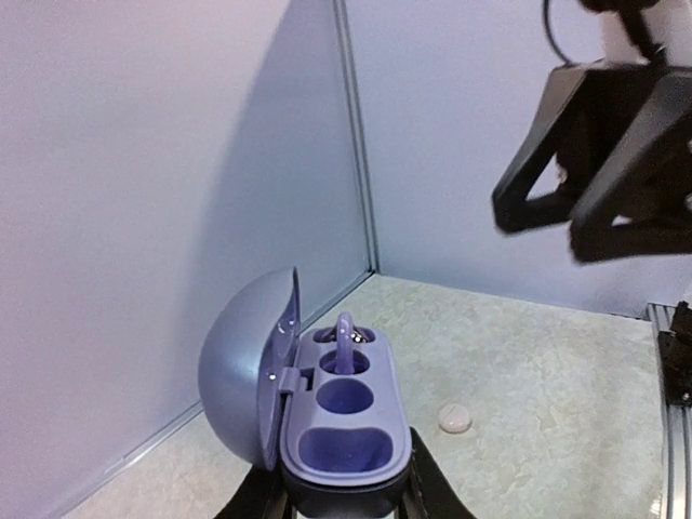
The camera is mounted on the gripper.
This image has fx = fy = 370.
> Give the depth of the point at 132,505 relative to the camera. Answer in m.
0.388 metres
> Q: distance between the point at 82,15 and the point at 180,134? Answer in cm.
25.2 centimetres
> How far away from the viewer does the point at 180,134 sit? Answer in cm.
52.9 centimetres
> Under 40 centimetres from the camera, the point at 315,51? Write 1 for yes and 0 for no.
0
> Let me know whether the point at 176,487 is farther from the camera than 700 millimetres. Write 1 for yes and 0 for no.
0
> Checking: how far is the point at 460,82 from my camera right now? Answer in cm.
71.3 centimetres
